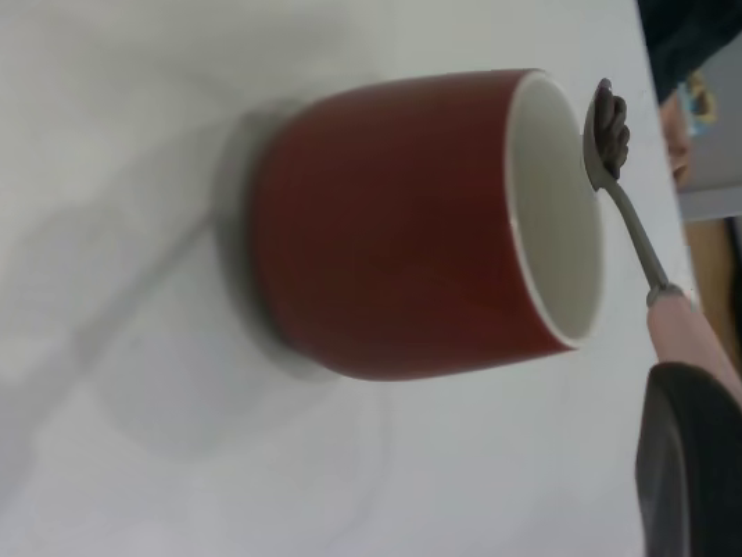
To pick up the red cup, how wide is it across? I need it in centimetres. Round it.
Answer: 11
